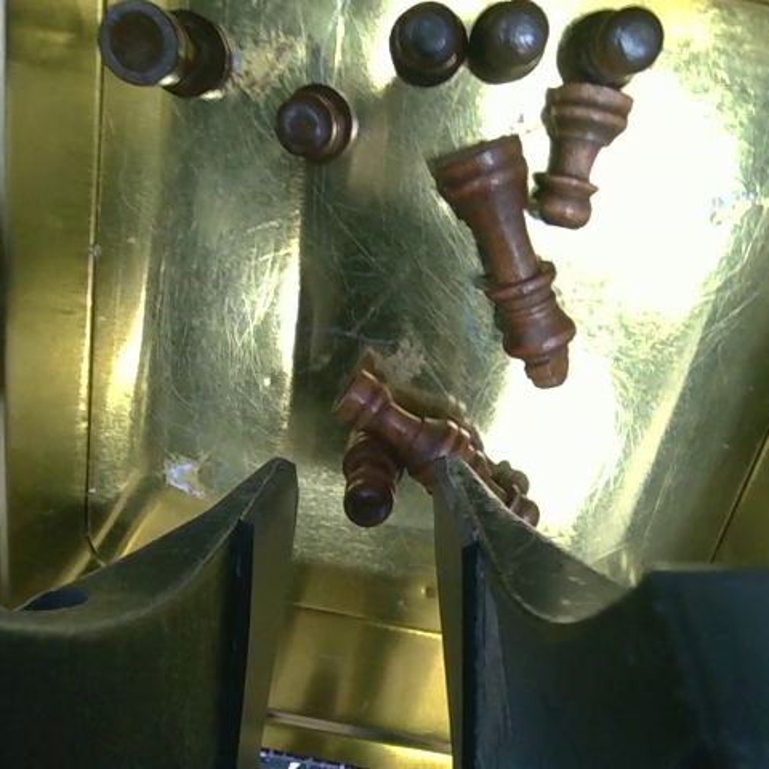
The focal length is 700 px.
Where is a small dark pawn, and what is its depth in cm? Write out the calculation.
Location: (431, 48)
Edges: (390, 44), (467, 44)
Size in pixels = 467 - 390 = 77 px
Actual size ≈ 1.4 cm
Distance from the camera = focal length · actual size / size in pixels = 700 · 1.4 / 77 = 12.7 cm
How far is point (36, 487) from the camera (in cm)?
15.1
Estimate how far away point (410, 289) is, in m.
0.162
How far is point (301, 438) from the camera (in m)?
0.177
